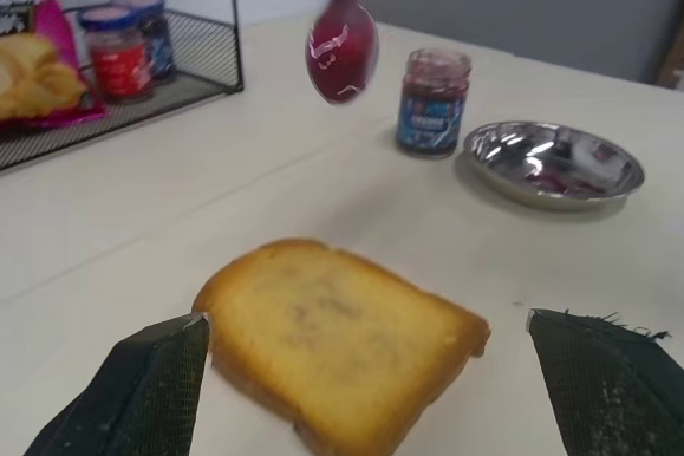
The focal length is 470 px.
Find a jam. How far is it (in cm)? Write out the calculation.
Location: (436, 79)
Opposite edges: (423, 155), (441, 49)
Apparent size = sqrt((441 - 423)^2 + (155 - 49)^2) = 108 px
Actual size: about 8.8 cm
Distance = focal length * actual size / apparent size = 470 * 8.8 / 108 = 38.3 cm
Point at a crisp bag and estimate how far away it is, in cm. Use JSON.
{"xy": [17, 62], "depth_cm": 39.7}
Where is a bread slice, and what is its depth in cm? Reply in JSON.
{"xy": [324, 336], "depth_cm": 22.5}
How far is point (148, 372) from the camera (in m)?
0.070
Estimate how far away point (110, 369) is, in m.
0.071
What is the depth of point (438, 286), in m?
0.298
